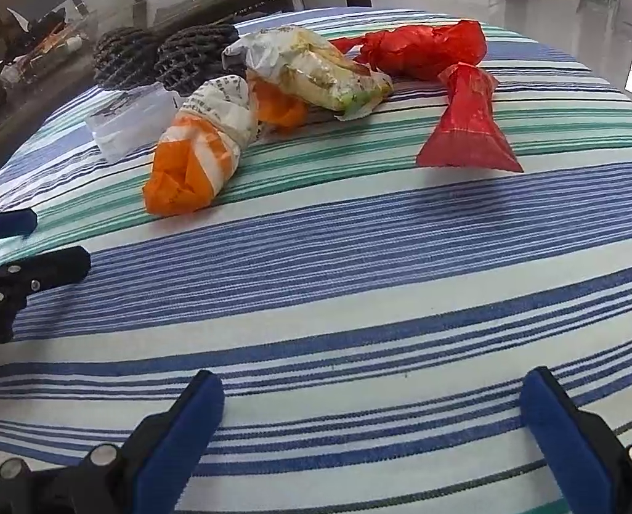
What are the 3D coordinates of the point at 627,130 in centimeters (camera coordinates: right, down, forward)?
(20.5, -9.0, 18.1)

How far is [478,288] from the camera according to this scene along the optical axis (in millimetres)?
130

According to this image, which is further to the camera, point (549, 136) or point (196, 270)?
point (549, 136)

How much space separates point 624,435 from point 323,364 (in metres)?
0.107

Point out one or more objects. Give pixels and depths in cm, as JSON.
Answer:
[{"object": "yellow-green snack bag", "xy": [320, 72], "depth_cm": 17.5}]

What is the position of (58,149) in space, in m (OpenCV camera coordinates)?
(-0.263, -0.109, 0.307)

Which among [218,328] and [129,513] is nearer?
[129,513]

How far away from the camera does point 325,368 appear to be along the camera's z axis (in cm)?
12.2

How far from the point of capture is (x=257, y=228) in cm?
17.2

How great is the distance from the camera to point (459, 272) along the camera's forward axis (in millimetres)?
136

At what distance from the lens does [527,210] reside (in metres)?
0.149

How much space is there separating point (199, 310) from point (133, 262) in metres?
0.055

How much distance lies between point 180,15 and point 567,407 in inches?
26.04

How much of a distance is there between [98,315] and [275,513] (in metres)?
0.119

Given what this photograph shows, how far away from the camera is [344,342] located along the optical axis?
127 mm

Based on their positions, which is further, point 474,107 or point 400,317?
point 474,107

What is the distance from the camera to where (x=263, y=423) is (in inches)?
4.42

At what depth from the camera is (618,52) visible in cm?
138.5
